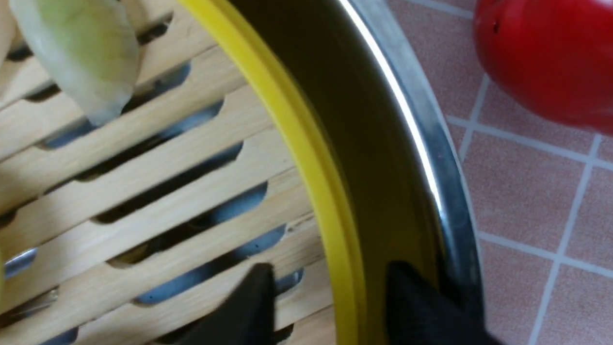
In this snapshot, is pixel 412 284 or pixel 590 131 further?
pixel 590 131

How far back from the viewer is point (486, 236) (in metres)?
0.17

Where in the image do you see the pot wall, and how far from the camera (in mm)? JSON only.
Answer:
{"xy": [412, 120], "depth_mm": 100}

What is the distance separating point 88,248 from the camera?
14.1 cm

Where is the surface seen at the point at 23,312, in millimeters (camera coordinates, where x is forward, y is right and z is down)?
(144, -92, 45)

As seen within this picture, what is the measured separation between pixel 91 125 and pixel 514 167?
14.9 centimetres

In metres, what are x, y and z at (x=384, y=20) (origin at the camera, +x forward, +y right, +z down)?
(0.100, 0.018, -0.034)

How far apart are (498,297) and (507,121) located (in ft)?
0.22

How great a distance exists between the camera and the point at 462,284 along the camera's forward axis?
98 mm

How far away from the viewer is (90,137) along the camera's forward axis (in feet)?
0.45

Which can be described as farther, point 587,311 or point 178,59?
point 587,311

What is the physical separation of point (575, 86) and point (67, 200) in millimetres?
153

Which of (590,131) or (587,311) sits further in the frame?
(587,311)

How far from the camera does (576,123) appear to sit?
0.455ft

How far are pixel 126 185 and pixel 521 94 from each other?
12.7 centimetres

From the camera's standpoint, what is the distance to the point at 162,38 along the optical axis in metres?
0.14

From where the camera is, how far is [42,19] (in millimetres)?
120

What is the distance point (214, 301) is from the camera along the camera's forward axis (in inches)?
5.46
